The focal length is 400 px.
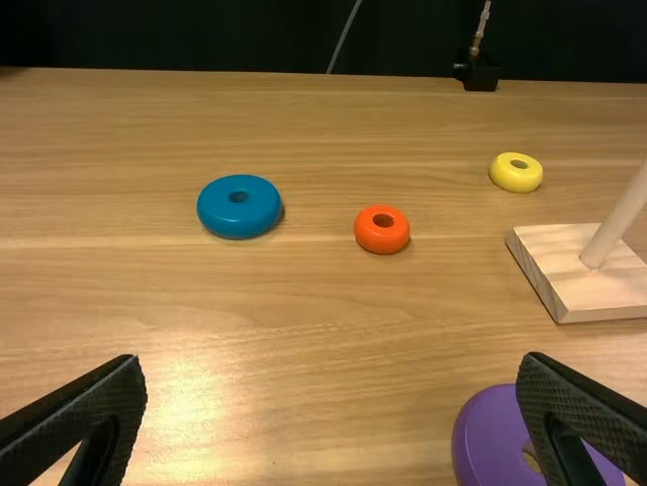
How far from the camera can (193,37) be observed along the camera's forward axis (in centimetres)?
55.0

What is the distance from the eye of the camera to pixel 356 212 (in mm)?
342

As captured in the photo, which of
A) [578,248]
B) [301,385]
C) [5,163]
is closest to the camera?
[301,385]

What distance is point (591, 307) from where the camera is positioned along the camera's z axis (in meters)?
0.25

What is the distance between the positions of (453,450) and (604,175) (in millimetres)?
361

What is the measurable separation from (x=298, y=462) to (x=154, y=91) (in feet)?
1.55

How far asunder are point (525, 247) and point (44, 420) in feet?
1.00

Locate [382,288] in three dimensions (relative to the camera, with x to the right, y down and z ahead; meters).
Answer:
(0.039, 0.033, 0.280)

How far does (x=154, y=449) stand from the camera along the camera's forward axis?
0.19 metres

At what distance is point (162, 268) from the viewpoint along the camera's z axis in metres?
0.28

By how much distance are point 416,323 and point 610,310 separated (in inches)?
4.94

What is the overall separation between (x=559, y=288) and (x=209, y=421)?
0.767 feet

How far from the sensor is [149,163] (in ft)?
1.24

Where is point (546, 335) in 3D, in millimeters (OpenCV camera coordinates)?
(144, 62, 258)

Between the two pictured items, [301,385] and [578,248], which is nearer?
[301,385]

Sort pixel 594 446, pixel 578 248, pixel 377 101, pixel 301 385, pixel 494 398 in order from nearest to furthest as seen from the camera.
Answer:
pixel 594 446 < pixel 494 398 < pixel 301 385 < pixel 578 248 < pixel 377 101

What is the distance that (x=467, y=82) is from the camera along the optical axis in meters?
0.56

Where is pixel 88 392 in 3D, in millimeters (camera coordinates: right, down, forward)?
(-41, 26, 67)

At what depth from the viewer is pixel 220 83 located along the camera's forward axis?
529 millimetres

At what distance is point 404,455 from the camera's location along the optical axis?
198 mm

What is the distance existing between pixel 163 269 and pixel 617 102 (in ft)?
2.10

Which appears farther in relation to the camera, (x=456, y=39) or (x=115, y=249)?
(x=456, y=39)

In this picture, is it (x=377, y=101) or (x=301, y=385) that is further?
(x=377, y=101)
